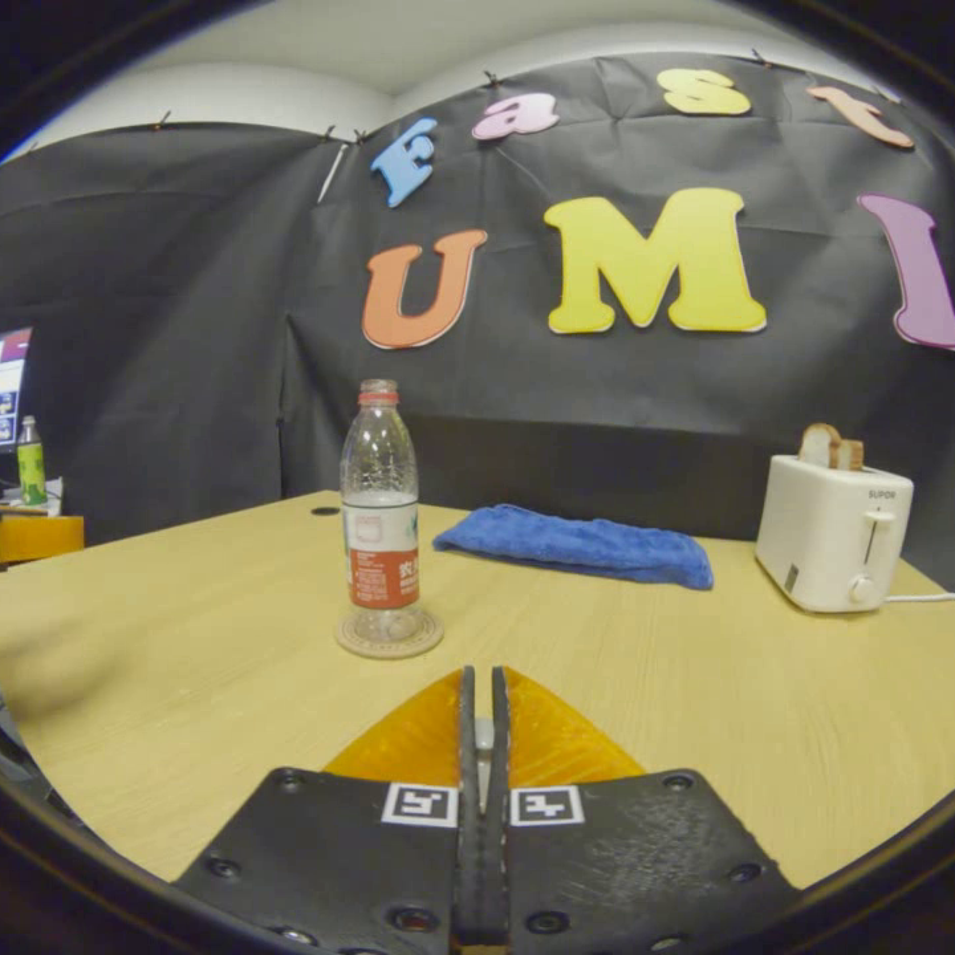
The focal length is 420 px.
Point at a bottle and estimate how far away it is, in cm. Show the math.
Position in the image: (377, 462)
Endpoints: (344, 513), (415, 512)
Span in the image = √((415 − 344)² + (513 − 512)²) = 71 px
Physical span ≈ 5.3 cm
Depth = focal length × physical span / span in the image = 420 × 5.3 / 71 = 31.4 cm
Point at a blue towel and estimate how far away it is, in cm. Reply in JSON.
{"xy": [608, 548], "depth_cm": 52.1}
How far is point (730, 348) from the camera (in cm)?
52.5
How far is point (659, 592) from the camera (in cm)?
43.5
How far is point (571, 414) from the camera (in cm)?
67.2
